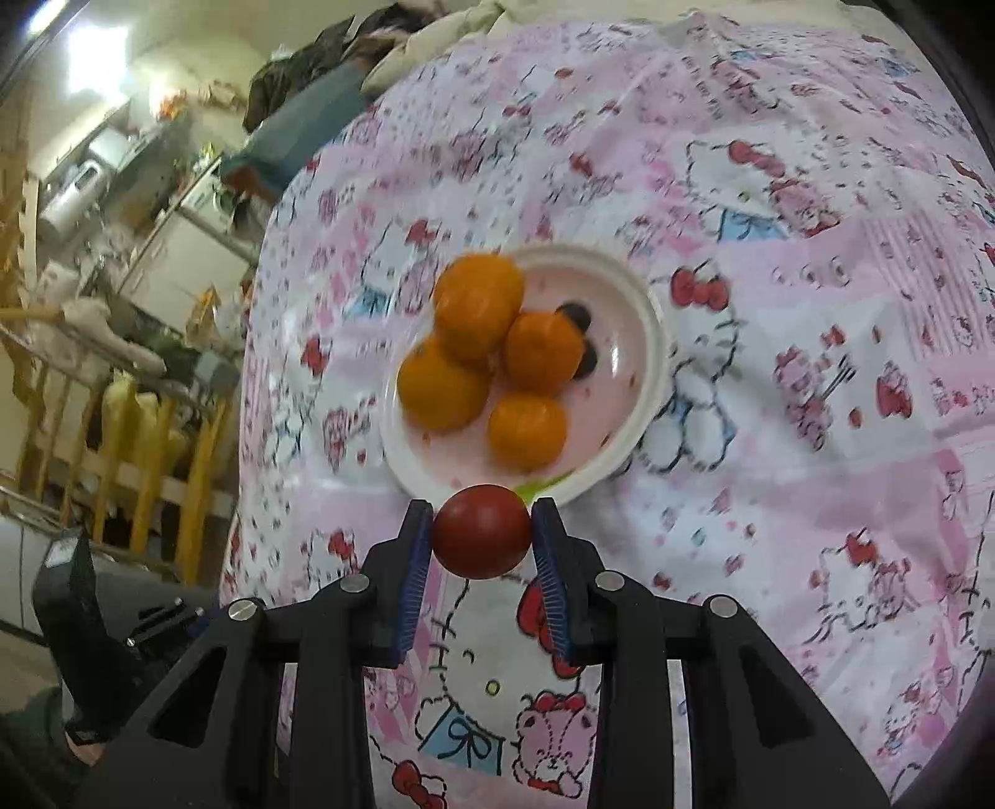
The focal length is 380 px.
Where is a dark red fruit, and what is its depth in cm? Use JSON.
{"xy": [482, 531], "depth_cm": 11.5}
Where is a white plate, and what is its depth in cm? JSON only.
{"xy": [641, 324], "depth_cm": 20.2}
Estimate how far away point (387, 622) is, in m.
0.07
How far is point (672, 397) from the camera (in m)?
0.19
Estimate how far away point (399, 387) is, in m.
0.24
